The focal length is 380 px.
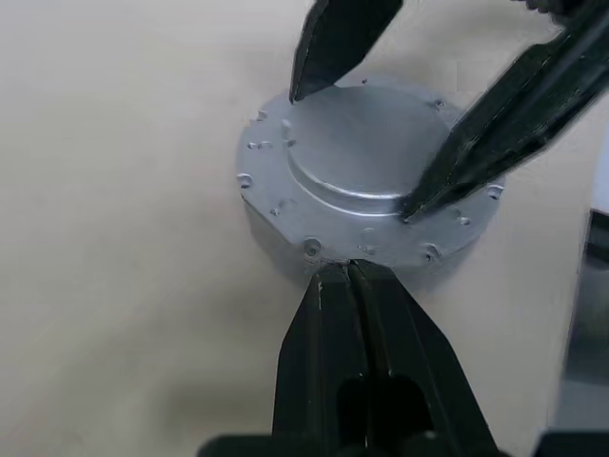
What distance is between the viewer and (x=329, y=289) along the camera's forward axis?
0.08 m

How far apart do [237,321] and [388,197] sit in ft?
0.20

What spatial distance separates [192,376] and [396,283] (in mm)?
67

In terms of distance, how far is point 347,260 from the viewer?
0.338 ft

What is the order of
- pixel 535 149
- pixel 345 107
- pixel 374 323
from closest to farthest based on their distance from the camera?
1. pixel 374 323
2. pixel 535 149
3. pixel 345 107

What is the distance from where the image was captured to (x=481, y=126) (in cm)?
8.7

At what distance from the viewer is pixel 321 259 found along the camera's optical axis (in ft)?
0.35

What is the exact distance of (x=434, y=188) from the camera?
9.5 cm

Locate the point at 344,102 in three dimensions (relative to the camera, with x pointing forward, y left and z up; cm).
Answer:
(13.2, -1.4, 4.6)

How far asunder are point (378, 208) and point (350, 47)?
0.07m

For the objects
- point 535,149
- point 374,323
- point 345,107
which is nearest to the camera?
point 374,323

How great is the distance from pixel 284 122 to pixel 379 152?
0.03 meters

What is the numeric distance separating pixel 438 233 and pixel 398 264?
16 mm

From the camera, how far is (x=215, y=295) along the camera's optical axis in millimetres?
126

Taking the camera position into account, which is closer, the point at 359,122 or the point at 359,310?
the point at 359,310

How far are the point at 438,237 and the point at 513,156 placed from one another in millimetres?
29

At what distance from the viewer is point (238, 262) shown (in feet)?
0.44

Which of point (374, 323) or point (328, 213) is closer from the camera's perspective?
point (374, 323)

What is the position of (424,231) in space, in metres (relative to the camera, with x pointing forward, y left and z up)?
(0.109, -0.035, 0.000)

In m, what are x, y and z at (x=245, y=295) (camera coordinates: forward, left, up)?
(0.127, 0.020, -0.021)

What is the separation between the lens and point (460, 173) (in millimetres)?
92

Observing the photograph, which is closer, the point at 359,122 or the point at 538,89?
the point at 538,89

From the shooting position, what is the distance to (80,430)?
101 mm
